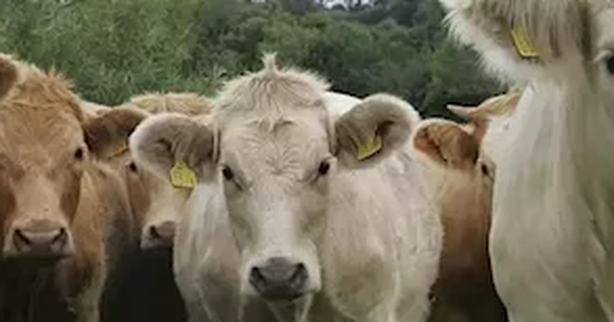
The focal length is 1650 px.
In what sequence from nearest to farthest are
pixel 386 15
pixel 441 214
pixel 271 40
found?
1. pixel 441 214
2. pixel 271 40
3. pixel 386 15

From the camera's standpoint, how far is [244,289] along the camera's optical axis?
6014mm

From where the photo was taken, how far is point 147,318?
823cm

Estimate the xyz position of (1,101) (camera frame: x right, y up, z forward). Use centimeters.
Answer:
(-132, 26, 706)

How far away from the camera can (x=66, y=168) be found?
275 inches

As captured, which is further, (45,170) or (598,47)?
(45,170)

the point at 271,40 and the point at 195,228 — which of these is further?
the point at 271,40

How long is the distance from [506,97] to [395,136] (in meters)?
3.10

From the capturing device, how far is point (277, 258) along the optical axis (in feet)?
19.2

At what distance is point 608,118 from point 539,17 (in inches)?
12.2

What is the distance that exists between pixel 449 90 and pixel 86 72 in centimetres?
980

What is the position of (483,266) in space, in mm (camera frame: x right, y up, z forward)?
(902, -543, 8468)

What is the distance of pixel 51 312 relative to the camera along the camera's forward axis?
7080 mm

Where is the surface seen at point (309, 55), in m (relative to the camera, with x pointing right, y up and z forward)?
(0.04, 2.07, 32.37)

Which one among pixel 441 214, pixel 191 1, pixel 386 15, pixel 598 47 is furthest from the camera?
pixel 386 15

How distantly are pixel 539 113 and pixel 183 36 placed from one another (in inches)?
659

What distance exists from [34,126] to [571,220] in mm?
3152

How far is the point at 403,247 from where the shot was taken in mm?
7436

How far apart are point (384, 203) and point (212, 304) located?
95 centimetres

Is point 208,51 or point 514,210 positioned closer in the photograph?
point 514,210

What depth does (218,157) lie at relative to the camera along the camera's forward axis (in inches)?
259

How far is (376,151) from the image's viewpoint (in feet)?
21.7

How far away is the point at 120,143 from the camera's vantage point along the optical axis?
7.41 meters
